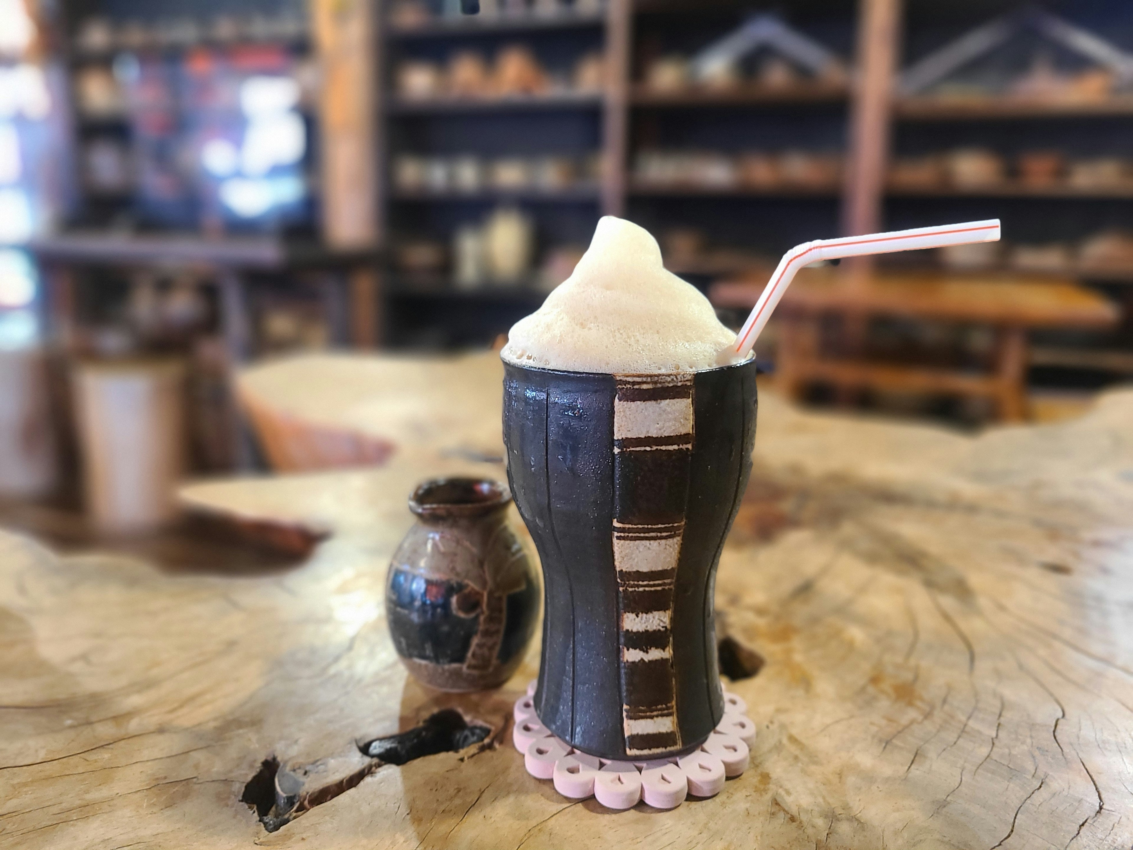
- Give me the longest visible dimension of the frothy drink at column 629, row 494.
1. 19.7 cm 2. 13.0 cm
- 1
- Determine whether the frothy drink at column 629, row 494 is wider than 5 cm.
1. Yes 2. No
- 1
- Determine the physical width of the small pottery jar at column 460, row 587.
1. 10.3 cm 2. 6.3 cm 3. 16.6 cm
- 2
